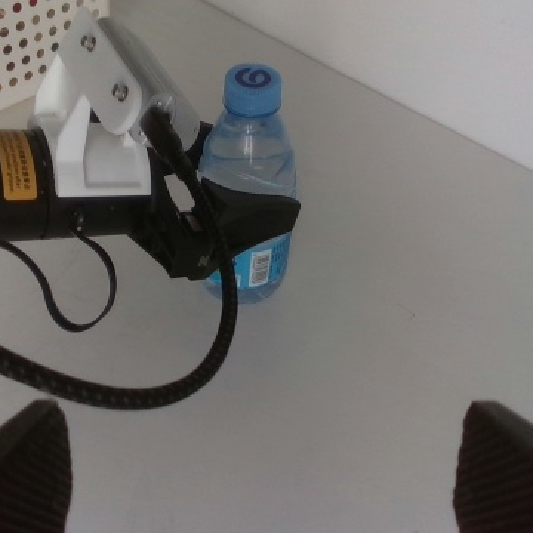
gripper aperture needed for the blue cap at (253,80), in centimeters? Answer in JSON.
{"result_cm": 3.1}
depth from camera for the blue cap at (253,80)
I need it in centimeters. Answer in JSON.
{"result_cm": 37.1}
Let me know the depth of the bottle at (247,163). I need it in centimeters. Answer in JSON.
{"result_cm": 38.7}
